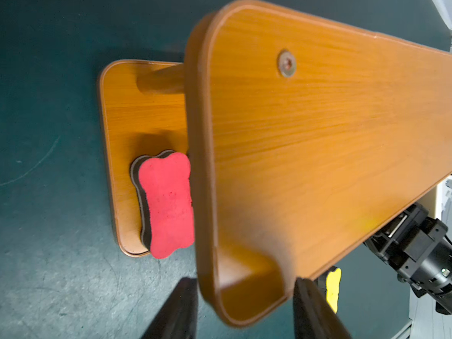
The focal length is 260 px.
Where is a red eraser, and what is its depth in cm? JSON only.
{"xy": [160, 174], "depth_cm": 18.2}
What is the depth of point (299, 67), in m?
0.09
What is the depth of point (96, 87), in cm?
17.2
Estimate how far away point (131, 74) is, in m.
0.18
